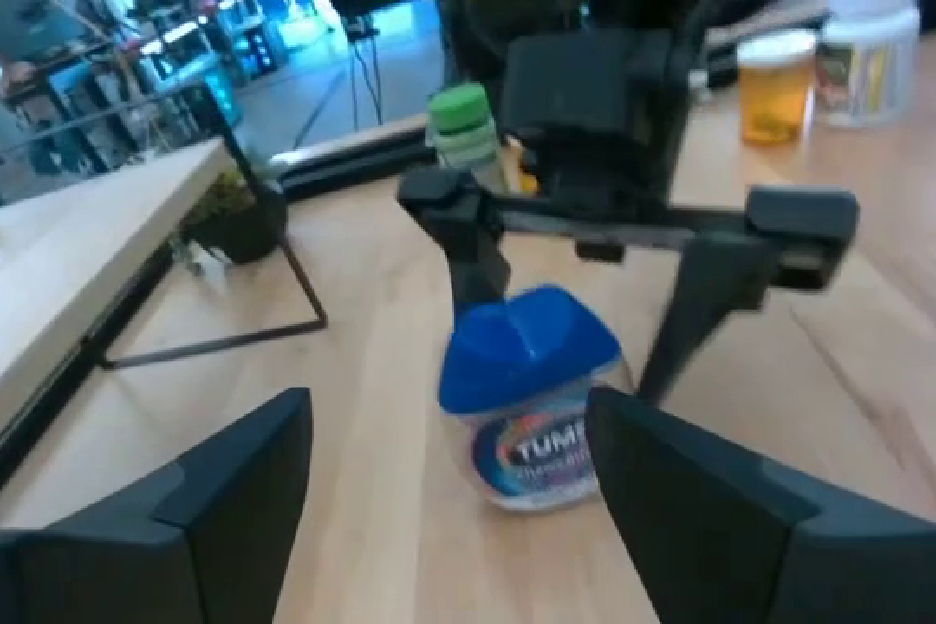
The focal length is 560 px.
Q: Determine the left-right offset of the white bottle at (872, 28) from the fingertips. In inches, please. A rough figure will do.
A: 11 inches to the right.
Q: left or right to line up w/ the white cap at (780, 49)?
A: Right for the white cap at (780, 49).
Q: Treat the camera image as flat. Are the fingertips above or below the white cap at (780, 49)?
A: The fingertips appear below the white cap at (780, 49) in the camera image.
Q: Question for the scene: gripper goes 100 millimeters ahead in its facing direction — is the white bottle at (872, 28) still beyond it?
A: yes
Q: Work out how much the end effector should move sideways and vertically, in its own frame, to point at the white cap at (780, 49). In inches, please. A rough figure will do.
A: Shift 10 inches to the right and 4 inches up.
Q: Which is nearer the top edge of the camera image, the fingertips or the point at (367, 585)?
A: The fingertips are closer to the top edge than the point at (367, 585).
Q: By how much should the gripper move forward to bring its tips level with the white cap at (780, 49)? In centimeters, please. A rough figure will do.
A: Roughly 32 centimeters ahead of the tips.
